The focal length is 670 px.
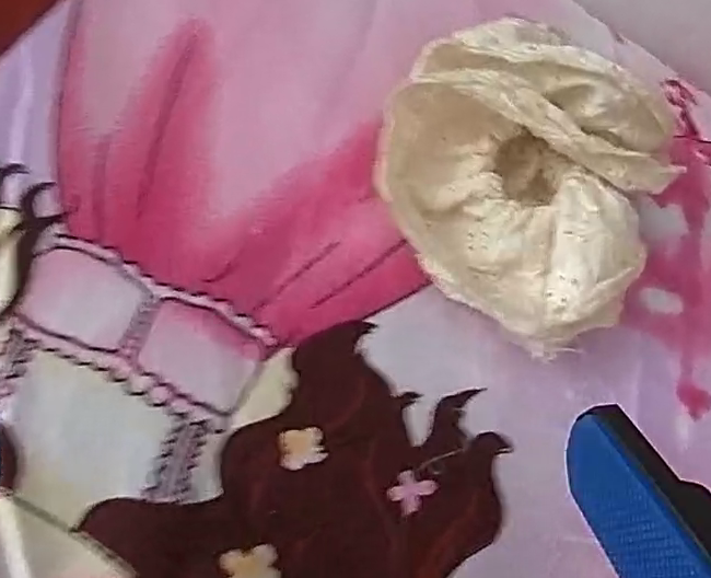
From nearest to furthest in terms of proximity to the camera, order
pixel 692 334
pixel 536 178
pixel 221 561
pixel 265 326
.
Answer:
pixel 221 561
pixel 265 326
pixel 536 178
pixel 692 334

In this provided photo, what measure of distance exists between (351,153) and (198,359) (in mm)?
75

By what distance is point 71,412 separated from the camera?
136mm

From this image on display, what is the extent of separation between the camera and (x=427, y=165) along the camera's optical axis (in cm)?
17.8

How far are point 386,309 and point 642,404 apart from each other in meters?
0.088

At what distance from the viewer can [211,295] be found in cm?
15.9

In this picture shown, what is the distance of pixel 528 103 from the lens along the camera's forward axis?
17.1cm

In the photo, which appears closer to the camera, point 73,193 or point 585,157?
point 73,193

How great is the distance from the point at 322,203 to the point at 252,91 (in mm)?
40

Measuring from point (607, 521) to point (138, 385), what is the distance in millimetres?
101

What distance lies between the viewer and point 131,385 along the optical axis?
0.472 feet

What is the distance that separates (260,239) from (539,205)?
0.076 metres

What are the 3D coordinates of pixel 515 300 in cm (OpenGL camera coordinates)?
(4.2, -0.3, -17.1)

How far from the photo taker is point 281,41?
198mm

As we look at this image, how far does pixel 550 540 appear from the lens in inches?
6.44

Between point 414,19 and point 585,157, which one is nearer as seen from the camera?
point 585,157

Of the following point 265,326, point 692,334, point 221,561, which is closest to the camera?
point 221,561

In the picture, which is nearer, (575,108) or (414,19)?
(575,108)

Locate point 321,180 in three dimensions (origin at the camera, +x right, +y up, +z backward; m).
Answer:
(-0.009, 0.030, -0.183)

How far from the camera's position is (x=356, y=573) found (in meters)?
0.145

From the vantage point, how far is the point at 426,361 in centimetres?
17.2

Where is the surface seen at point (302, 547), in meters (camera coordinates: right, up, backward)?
(-0.011, -0.058, -0.143)

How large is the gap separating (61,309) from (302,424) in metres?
0.062
